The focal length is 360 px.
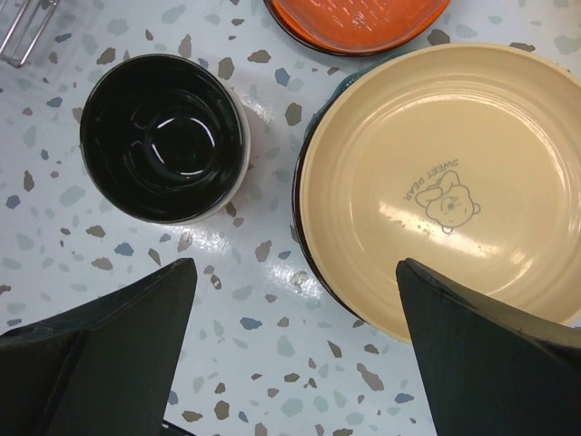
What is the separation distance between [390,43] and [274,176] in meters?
0.136

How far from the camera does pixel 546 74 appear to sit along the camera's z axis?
0.220 metres

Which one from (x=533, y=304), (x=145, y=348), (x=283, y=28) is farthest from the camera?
(x=283, y=28)

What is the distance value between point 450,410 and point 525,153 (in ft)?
0.670

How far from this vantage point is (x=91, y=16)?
315mm

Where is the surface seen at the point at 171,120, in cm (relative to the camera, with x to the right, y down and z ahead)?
(-9.9, -8.1, 27.9)

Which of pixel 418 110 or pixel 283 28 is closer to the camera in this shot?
pixel 418 110

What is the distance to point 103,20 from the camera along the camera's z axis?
12.34 inches

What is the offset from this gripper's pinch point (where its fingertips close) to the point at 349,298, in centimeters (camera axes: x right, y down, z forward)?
(3.5, 3.2, 8.8)

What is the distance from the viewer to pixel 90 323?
80 mm

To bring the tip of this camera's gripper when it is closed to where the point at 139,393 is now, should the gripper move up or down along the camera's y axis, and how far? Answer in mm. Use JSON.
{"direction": "down", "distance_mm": 30}

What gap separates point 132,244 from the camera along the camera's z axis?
0.326m

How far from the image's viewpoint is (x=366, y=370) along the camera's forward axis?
1.017 feet

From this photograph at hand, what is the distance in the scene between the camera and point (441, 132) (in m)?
0.246

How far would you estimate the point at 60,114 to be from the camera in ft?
1.066

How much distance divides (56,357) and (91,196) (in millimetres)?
304

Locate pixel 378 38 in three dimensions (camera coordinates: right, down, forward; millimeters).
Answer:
(60, -138, 264)

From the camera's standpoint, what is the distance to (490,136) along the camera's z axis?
0.792 feet

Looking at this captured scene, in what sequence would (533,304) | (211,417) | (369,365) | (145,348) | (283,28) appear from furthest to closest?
(211,417) > (369,365) > (283,28) > (533,304) > (145,348)

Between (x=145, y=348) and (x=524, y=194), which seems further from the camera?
(x=524, y=194)

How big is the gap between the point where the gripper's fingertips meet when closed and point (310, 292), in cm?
16.7

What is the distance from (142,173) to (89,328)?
0.721 ft

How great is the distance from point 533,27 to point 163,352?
33.8 cm

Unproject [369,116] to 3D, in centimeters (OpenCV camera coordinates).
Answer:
(4.9, -7.4, 24.7)

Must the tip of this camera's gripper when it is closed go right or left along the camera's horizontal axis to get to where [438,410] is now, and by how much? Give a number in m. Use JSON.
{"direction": "right", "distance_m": 0.044}

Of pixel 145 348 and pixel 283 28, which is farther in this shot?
pixel 283 28

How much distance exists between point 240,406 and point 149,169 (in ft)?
0.738
